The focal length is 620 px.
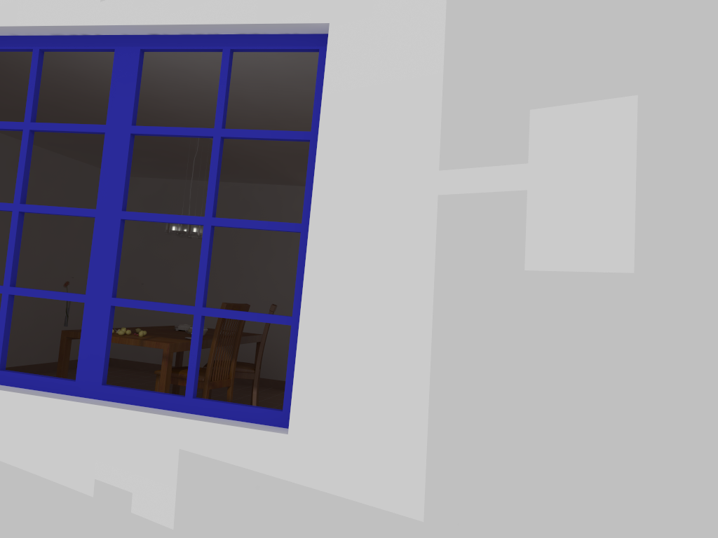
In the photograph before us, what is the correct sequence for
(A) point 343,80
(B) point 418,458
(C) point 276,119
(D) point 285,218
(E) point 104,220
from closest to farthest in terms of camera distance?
(B) point 418,458 → (A) point 343,80 → (E) point 104,220 → (C) point 276,119 → (D) point 285,218

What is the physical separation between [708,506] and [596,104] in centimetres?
125

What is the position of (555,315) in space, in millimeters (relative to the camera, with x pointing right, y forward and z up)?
(613, 1937, -145)

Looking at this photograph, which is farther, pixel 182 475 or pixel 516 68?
pixel 182 475

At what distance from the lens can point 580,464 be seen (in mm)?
1892

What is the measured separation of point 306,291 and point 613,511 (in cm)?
117

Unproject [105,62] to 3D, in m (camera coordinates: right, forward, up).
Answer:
(-1.58, 3.87, 1.28)

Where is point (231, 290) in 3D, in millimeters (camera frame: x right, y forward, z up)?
(-1606, 7805, -268)

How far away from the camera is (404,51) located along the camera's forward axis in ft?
6.91

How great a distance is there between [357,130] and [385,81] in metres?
0.19

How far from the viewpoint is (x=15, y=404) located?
2.36 metres

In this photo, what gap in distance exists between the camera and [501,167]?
79.0 inches

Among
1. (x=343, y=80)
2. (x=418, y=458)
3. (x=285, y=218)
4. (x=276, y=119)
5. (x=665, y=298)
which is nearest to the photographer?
(x=665, y=298)

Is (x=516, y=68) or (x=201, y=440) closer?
(x=516, y=68)

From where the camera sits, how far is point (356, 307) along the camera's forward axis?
2084 millimetres

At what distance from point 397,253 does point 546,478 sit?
84 cm

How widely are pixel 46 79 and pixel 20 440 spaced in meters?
2.93

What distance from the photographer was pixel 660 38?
6.30 feet

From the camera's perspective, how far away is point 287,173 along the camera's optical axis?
6.93 m

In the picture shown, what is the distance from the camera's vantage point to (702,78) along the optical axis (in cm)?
188

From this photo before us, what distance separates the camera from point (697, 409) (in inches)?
72.0

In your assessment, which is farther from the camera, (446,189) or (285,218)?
(285,218)

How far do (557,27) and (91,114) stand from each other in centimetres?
431
